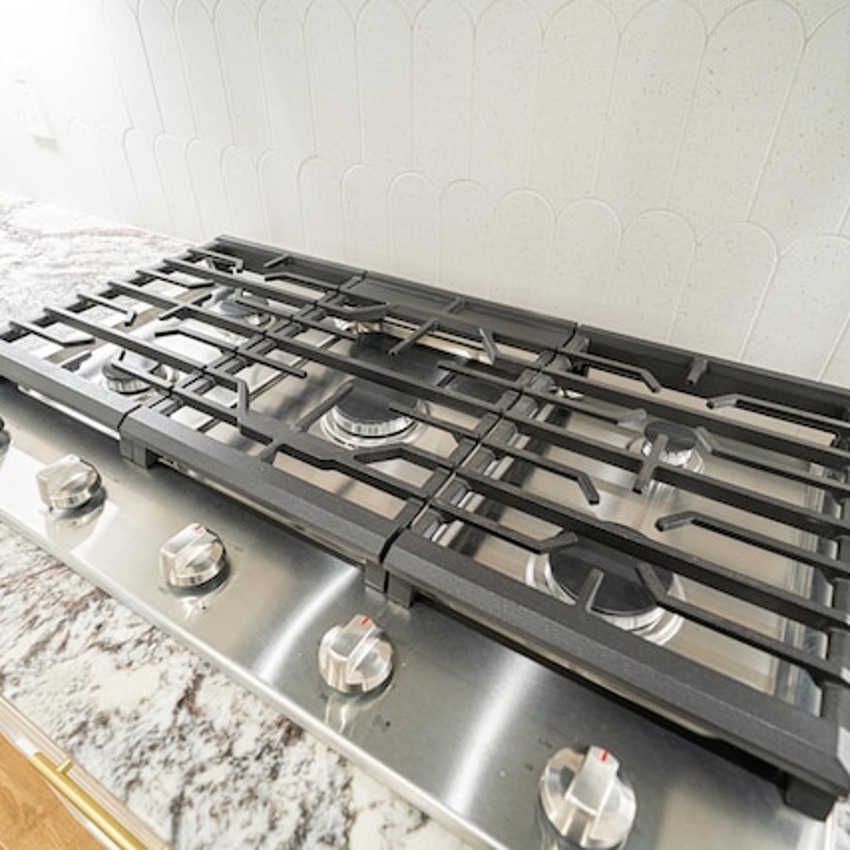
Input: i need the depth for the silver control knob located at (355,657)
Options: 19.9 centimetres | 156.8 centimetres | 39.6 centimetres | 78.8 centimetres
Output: 39.6 centimetres
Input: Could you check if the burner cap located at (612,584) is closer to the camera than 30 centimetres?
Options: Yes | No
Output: No
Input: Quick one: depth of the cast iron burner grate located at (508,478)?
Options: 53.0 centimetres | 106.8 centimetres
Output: 53.0 centimetres
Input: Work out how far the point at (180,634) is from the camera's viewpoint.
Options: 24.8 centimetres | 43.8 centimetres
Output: 43.8 centimetres
